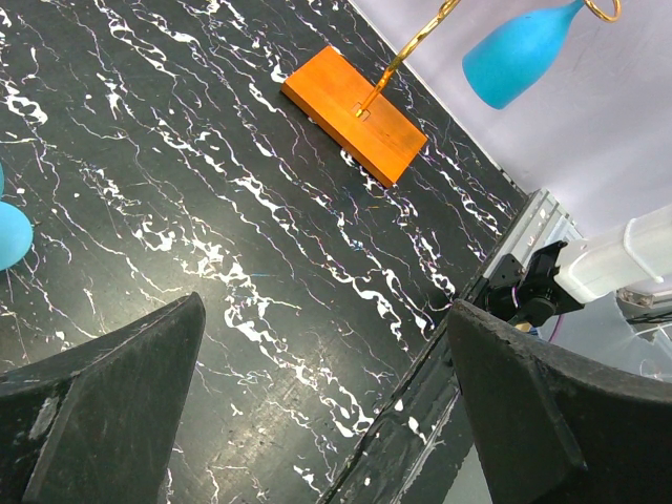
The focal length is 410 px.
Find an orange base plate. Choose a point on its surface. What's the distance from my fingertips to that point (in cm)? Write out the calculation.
Where the fingertips would meet: at (323, 307), depth ≈ 14.9 cm
Orange base plate: at (328, 88), depth ≈ 59.6 cm
Ahead = object depth - fingertip depth = 59.6 - 14.9 = 44.7 cm
Right of the fingertips ≈ 0.1 cm
Down from the fingertips ≈ -26.0 cm
Total distance = √(ahead² + right² + down²) = √(44.7² + 0.1² + (-26.0)²) = 51.7 cm
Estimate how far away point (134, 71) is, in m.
0.501
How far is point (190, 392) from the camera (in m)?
0.415
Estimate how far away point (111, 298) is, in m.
0.412
